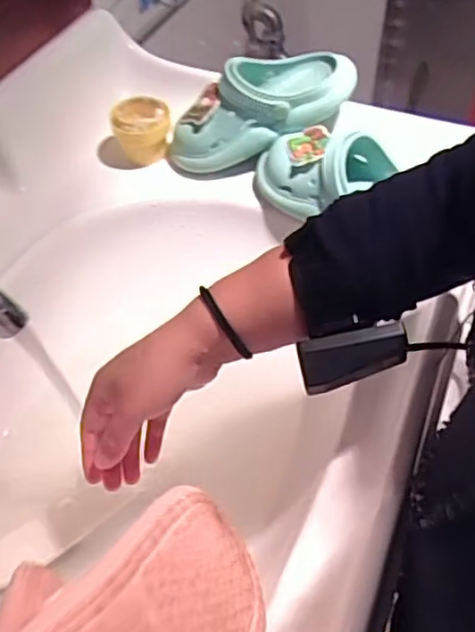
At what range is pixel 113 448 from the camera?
44.6cm

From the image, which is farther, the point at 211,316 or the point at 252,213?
the point at 252,213

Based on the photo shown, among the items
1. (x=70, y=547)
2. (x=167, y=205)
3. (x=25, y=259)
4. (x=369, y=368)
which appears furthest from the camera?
(x=167, y=205)

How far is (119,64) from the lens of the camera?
28.66 inches

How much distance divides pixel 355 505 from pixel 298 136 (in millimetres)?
374

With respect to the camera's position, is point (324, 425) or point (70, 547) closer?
point (70, 547)

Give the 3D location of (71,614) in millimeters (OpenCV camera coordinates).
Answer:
(-64, 115, 258)

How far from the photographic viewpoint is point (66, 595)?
262 mm

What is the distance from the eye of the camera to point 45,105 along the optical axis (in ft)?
2.208

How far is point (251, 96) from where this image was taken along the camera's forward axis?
64.1 centimetres

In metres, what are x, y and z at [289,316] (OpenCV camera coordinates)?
(0.034, 0.000, 0.426)

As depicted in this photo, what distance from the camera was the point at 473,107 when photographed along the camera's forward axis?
1.138 meters

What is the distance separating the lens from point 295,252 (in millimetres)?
421

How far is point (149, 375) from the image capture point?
428mm

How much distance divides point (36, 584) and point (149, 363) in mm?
146

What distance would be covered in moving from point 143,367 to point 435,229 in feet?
0.661

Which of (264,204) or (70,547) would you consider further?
(264,204)

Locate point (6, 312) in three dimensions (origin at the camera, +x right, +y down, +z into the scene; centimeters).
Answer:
(-14.7, -0.2, 42.5)

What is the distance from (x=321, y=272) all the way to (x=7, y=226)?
0.339 m

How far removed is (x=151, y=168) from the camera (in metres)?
0.710

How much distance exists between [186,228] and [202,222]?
1.8cm

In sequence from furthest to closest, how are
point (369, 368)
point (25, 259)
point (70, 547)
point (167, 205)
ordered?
1. point (167, 205)
2. point (25, 259)
3. point (70, 547)
4. point (369, 368)

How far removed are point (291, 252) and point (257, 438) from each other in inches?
9.29
